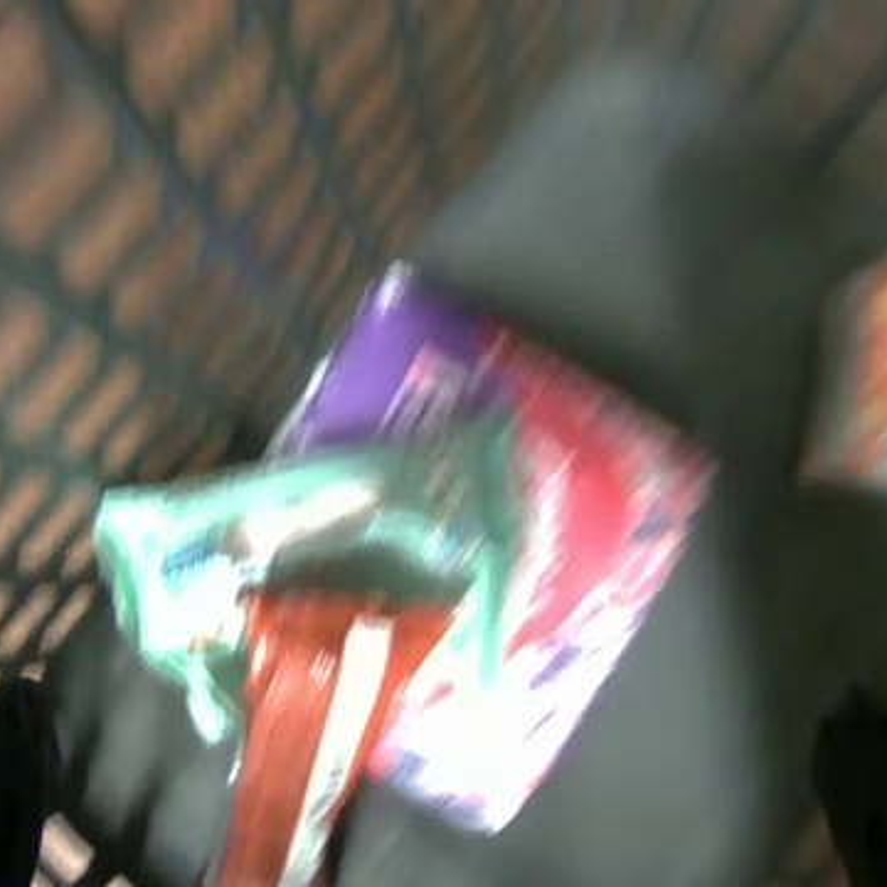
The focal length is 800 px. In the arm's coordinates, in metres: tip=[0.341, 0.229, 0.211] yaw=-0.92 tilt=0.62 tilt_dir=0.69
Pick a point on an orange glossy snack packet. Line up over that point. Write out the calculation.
Orange glossy snack packet: pixel (338, 651)
Going straight down, the gripper lands at: (434, 654)
Gap right in the image ≈ -0.022 m
Gap up in the image ≈ 0.001 m
Image right, in the arm's axes = (cos(yaw), sin(yaw)) = (cos(-0.92), sin(-0.92)) = (0.606, -0.796)
Image up, in the arm's axes = (-sin(yaw), cos(yaw)) = (0.796, 0.606)
Move = gap right × image right + gap up × image up = -0.022 × (0.606, -0.796) + 0.001 × (0.796, 0.606) = (-0.013, 0.018) m
Target = tip + move = (0.341, 0.229) + (-0.013, 0.018) = (0.328, 0.247) m
Length of the move = √((-0.013)² + 0.018²) = 0.022 m
Lined up before the move (within 0.02 m)? 0.022 ≥ 0.02, so no
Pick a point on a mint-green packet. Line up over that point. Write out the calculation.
Mint-green packet: pixel (378, 518)
Going straight down, the gripper lands at: (434, 654)
Gap right in the image ≈ -0.014 m
Gap up in the image ≈ 0.032 m
Image right, in the arm's axes = (cos(yaw), sin(yaw)) = (cos(-0.92), sin(-0.92)) = (0.606, -0.796)
Image up, in the arm's axes = (-sin(yaw), cos(yaw)) = (0.796, 0.606)
Move = gap right × image right + gap up × image up = -0.014 × (0.606, -0.796) + 0.032 × (0.796, 0.606) = (0.017, 0.031) m
Target = tip + move = (0.341, 0.229) + (0.017, 0.031) = (0.358, 0.260) m
Length of the move = √(0.017² + 0.031²) = 0.035 m
Lined up before the move (within 0.02 m)? 0.035 ≥ 0.02, so no
